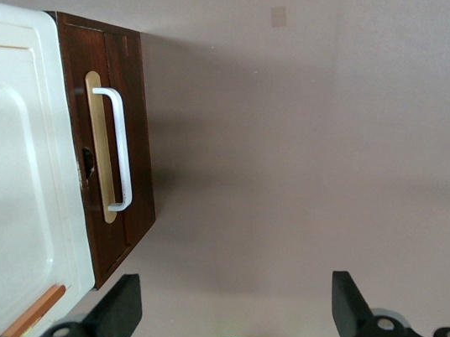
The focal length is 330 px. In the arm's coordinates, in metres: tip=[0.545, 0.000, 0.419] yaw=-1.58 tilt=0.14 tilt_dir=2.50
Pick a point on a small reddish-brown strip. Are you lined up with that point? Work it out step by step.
Small reddish-brown strip: pixel (34, 314)
Going straight down, the gripper lands at: (269, 123)
Offset right in the picture ≈ -0.218 m
Offset up in the picture ≈ -0.139 m
Picture right, in the arm's axes = (cos(yaw), sin(yaw)) = (cos(-1.58), sin(-1.58)) = (-0.009, -1.000)
Picture up, in the arm's axes = (-sin(yaw), cos(yaw)) = (1.000, -0.009)
Move = offset right × picture right + offset up × picture up = -0.218 × (-0.009, -1.000) + (-0.139) × (1.000, -0.009) = (-0.137, 0.219) m
Target = tip + move = (0.545, 0.000) + (-0.137, 0.219) = (0.408, 0.219) m
Length of the move = √((-0.137)² + 0.219²) = 0.258 m
Lined up (within 0.02 m)? 0.258 ≥ 0.02, so no
